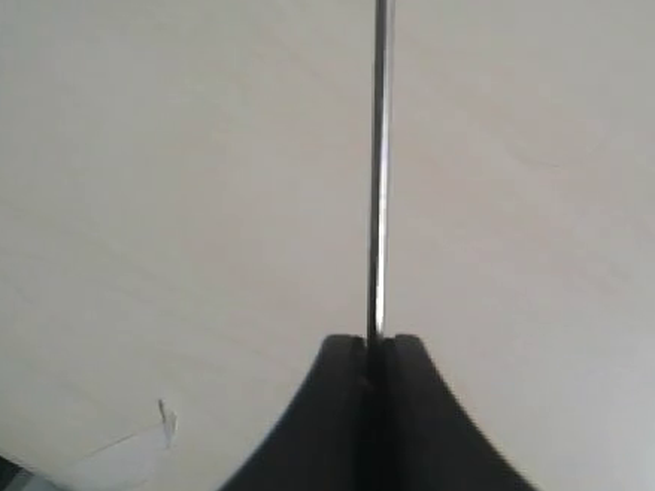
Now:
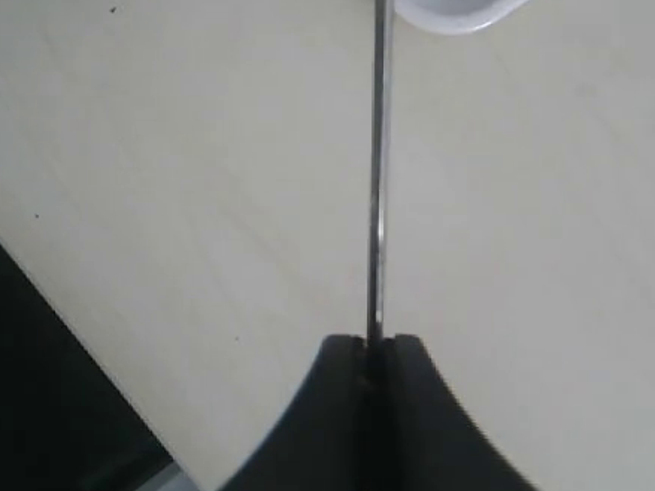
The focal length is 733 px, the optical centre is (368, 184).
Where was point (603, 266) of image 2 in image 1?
[309, 94]
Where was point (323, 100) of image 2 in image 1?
out of view
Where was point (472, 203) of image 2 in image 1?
[163, 70]
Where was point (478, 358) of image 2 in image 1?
[217, 218]
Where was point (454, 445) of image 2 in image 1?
on the gripper
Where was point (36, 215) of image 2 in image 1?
out of view
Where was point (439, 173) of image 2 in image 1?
[120, 50]
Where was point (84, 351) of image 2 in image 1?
out of view
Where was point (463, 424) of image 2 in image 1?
on the gripper
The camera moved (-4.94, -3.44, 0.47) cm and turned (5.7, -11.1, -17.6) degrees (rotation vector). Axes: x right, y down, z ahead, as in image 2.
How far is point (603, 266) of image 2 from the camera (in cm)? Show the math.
Match in image 1: (309, 94)
Lens distortion: small
Without the rotation = (309, 94) rotated by (-5.7, 11.1, 17.6) degrees = (468, 174)
Shift in x = 468 - 603 = -135 px
Pixels from centre = 468 - 368 = 100 px
Depth = (focal length × move right - pixels from centre × move ahead) / shift = (733 × (-4.94) - 100 × 0.47) / (-135) = (-3621.02 - 47) / (-135) = -3668.02 / (-135) = 27.2 cm
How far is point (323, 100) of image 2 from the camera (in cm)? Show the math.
Match in image 1: out of view, so can't triangulate
Depth by eye ≈ 28.2 cm
